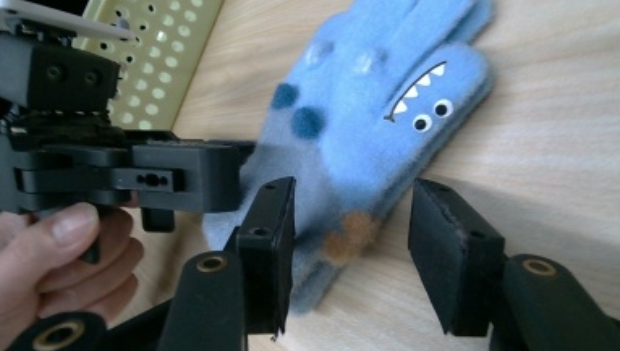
Which of the point at (439, 238) and the point at (324, 120) is at the front, depth-wise?
1. the point at (439, 238)
2. the point at (324, 120)
1. the point at (439, 238)

the camera and the point at (191, 21) less than 77 cm apart?
1. No
2. Yes
2. Yes

Say which is more distant from the camera: the point at (76, 232) or the point at (106, 75).
1. the point at (76, 232)
2. the point at (106, 75)
2. the point at (106, 75)

What distance is the point at (342, 130) from the camera at?
1. 13.0 cm
2. 8.0 cm
3. 4.9 cm
4. 21.0 cm
1. 13.0 cm

